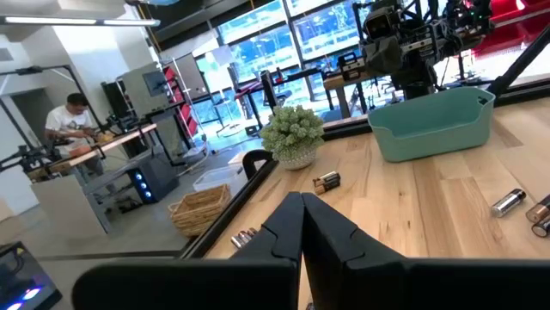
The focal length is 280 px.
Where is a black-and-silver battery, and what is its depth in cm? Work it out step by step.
Pixel: (501, 207)
Edge pixels: (492, 214), (523, 191)
Size in pixels = √((523 − 492)² + (214 − 191)²) = 39 px
True size ≈ 4.7 cm
Distance from the camera = focal length × true size ÷ size in pixels = 280 × 4.7 ÷ 39 = 33.7 cm
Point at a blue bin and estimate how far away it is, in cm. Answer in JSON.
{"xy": [411, 137], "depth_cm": 49.1}
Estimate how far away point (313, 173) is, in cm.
60.9
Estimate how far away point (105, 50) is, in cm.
444.7
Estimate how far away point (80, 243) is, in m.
2.984
